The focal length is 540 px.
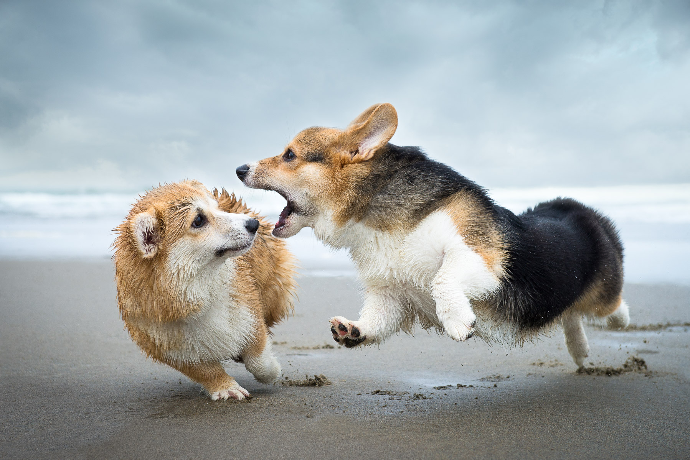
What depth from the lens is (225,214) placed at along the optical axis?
378 cm

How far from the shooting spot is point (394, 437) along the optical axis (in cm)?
297

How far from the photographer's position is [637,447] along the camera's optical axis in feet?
9.68

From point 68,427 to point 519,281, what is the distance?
2942 mm

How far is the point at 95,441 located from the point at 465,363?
330cm

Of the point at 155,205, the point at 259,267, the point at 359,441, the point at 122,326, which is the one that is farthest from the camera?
the point at 122,326

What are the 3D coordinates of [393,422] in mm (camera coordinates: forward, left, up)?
(3242, -287, -1147)

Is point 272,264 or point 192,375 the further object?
point 272,264

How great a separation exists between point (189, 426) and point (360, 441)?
107 cm

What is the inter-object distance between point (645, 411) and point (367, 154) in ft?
8.24

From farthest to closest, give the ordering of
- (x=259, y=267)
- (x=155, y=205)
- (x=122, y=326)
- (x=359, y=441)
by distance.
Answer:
(x=122, y=326) > (x=259, y=267) > (x=155, y=205) > (x=359, y=441)

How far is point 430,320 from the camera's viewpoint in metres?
3.68

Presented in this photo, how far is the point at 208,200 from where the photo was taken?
389 cm

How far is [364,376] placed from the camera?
4.64 metres

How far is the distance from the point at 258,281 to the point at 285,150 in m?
1.19

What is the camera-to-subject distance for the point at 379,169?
350cm

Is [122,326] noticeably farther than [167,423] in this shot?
Yes

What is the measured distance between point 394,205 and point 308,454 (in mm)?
1513

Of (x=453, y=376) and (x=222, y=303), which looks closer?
(x=222, y=303)

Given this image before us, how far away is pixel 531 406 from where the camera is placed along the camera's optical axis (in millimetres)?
3664

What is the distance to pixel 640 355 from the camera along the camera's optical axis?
17.6 ft

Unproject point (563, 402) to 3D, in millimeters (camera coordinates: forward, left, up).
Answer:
(3793, -1524, -1206)

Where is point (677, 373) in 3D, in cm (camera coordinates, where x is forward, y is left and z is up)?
(464, -283, -123)
